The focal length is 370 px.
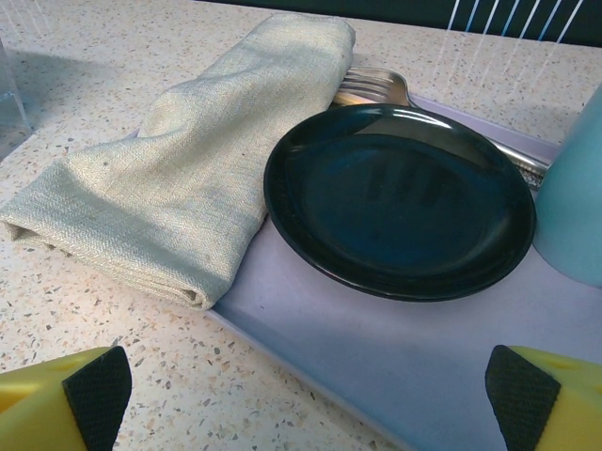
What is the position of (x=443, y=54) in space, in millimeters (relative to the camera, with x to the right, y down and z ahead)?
(135, -168, 351)

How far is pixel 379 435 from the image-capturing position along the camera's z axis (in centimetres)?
15.0

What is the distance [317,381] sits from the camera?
159mm

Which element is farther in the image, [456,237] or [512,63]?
[512,63]

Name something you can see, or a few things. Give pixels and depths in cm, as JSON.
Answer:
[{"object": "folded beige cloth", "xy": [179, 178], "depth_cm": 20.4}, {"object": "fork", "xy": [376, 86], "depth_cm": 27.4}, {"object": "lavender mat", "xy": [395, 366], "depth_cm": 16.3}, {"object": "black plate", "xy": [400, 197], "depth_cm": 21.1}]

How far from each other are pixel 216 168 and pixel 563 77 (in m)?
0.327

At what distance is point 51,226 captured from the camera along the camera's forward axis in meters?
0.159

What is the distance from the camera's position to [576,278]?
0.189 meters

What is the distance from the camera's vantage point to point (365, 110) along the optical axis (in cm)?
24.4

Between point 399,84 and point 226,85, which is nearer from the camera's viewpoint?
point 226,85

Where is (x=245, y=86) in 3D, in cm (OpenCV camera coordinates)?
(-3.4, -8.6, 22.2)

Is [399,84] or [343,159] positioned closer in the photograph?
[343,159]

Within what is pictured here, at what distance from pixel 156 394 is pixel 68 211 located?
3.61 inches

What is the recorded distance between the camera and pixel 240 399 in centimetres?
15.7

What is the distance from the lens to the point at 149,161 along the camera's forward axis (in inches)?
7.54

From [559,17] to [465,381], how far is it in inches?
15.31

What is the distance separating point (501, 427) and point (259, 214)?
0.470ft

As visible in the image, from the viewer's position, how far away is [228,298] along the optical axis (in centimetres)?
18.2
